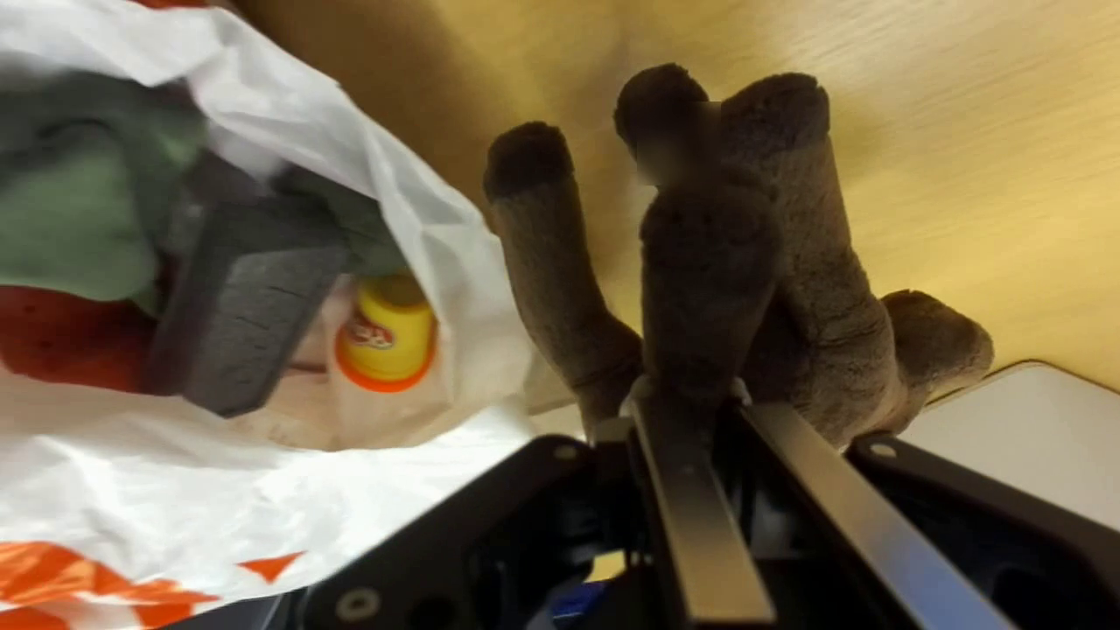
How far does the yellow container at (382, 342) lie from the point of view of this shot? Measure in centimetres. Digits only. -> 33.3
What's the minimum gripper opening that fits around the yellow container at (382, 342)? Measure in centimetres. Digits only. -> 5.2
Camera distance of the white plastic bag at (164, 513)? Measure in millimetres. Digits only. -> 238
